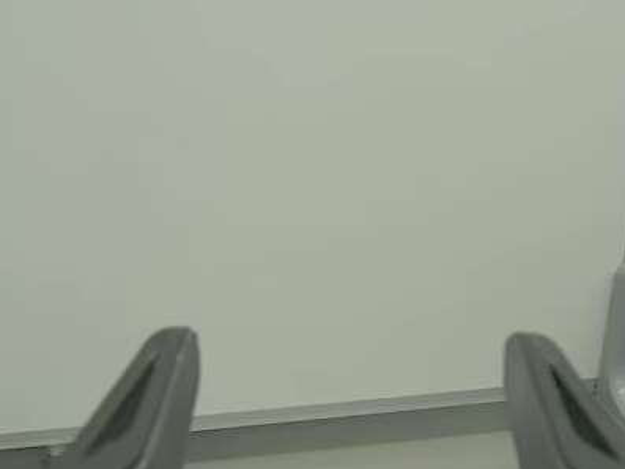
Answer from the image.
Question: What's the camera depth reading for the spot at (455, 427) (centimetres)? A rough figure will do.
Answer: 96 centimeters

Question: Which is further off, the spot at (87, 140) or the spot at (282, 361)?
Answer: the spot at (282, 361)

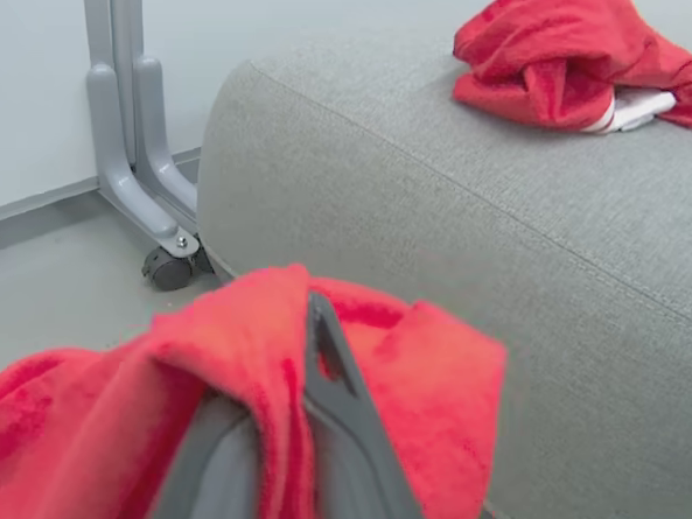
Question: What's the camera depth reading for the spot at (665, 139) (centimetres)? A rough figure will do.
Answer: 47 centimeters

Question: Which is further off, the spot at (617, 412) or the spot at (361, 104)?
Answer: the spot at (361, 104)

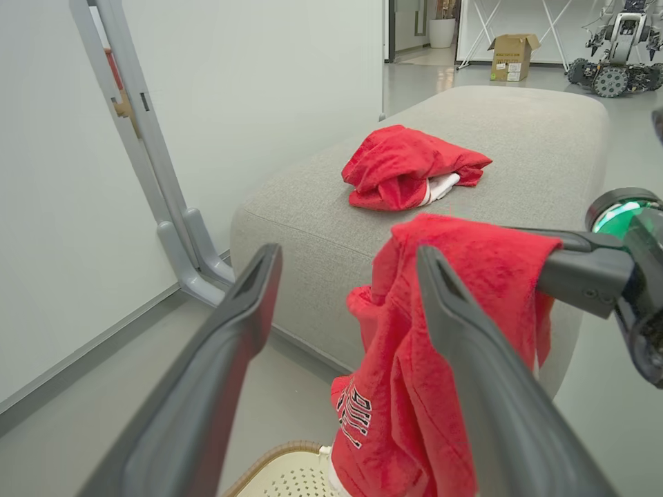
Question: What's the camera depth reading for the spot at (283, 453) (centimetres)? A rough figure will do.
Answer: 43 centimeters

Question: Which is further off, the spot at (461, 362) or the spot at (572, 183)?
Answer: the spot at (572, 183)

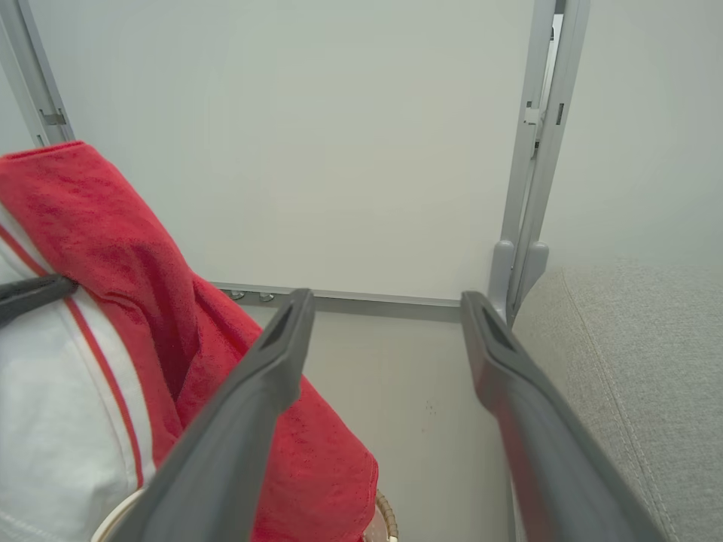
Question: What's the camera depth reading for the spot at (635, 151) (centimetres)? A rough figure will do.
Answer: 62 centimeters

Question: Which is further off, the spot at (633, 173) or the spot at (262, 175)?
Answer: the spot at (262, 175)

